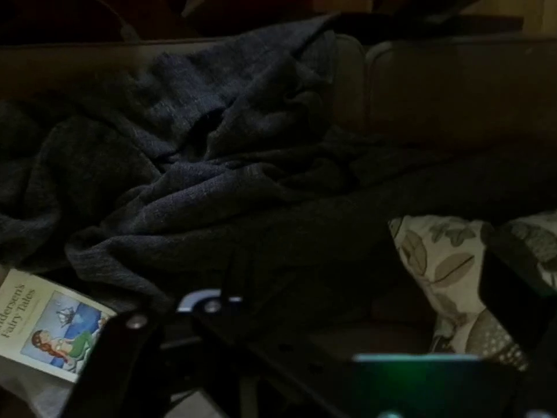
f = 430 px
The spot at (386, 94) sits 30.3 inches from the camera.
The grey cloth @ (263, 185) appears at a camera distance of 26.4 inches.
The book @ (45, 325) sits 26.4 inches from the camera.
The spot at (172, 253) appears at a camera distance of 27.6 inches.
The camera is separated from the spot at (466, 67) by 29.3 inches.
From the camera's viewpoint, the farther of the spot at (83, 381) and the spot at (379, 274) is the spot at (379, 274).
